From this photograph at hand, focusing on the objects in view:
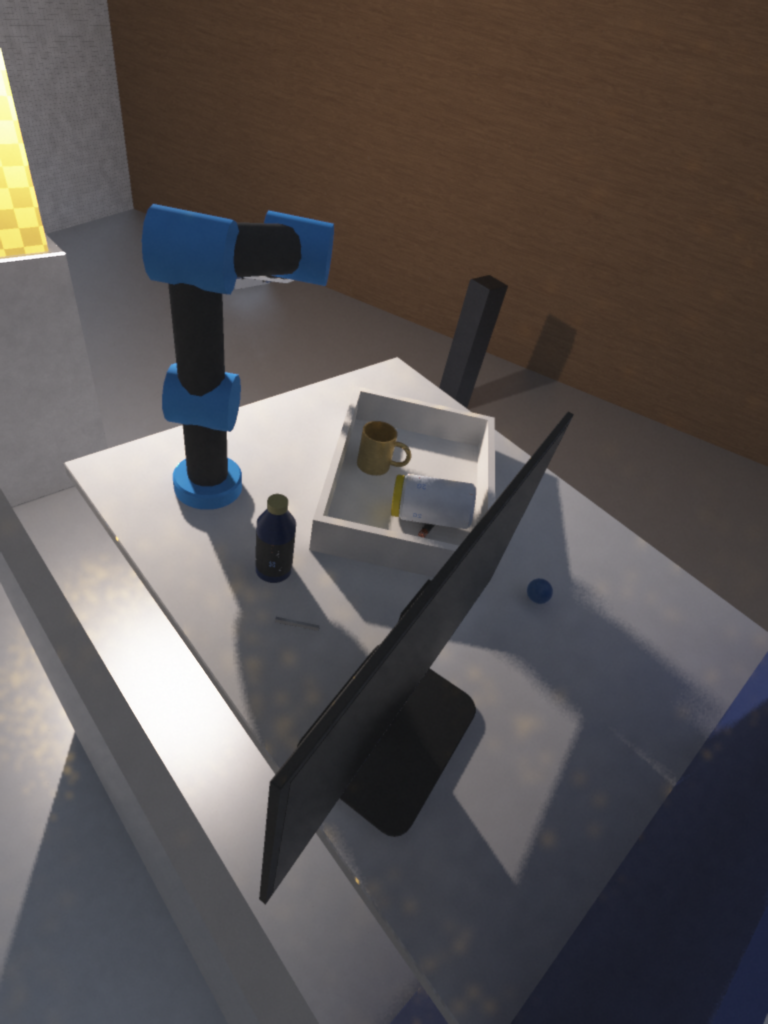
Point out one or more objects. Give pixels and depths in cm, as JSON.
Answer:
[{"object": "jar", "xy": [434, 501], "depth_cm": 96.8}, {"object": "bottle", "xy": [275, 540], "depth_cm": 82.2}]

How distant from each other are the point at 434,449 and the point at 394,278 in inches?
102.33

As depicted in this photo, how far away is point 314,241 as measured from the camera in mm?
819

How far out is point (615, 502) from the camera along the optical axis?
2.663m

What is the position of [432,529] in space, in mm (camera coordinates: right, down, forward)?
(88, 32, 1034)

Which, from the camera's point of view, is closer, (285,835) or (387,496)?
(285,835)

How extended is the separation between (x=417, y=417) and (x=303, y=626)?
0.552 m

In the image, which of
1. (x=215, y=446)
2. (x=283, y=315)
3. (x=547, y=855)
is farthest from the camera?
(x=283, y=315)

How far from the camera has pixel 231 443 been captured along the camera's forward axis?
3.627ft

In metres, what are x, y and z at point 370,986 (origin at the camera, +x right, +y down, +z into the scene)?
(-0.031, 1.074, 1.283)

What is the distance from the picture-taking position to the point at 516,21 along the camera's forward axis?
2.493m

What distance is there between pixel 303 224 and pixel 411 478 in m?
0.428

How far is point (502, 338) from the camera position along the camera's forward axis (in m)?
3.371

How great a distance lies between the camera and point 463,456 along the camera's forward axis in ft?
3.940

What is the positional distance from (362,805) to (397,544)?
0.384m

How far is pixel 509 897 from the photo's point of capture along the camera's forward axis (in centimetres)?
64.8

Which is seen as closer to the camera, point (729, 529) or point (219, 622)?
point (219, 622)

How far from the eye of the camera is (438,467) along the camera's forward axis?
1.161 m
